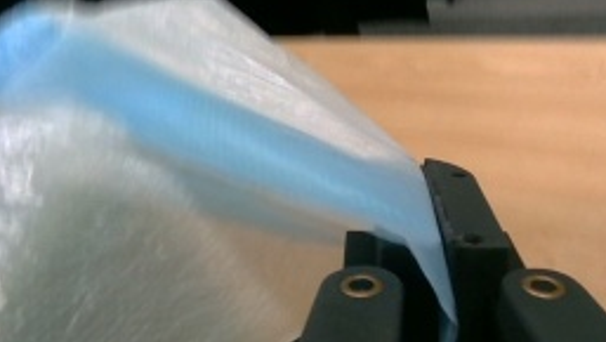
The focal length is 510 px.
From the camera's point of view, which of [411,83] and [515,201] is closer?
[515,201]

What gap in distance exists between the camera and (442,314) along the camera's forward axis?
0.263ft

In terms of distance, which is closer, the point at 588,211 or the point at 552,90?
the point at 588,211

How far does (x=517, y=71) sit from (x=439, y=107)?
6.8cm

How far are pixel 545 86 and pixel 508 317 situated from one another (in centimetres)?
34.1

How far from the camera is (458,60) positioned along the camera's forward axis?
1.425 ft

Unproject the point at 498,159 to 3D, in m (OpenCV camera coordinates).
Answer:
(0.130, -0.008, 0.326)

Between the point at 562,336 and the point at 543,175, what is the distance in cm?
26.9

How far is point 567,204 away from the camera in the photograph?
10.89 inches

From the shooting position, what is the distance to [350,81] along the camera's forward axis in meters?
0.484

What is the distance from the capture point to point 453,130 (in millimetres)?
366

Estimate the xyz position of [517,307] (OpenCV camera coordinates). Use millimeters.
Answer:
(28, 18, 63)

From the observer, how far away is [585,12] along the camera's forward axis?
1.482 metres

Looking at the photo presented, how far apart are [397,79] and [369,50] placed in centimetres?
7.5

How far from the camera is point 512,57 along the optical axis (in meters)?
0.402

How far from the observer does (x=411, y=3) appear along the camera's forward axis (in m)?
1.503
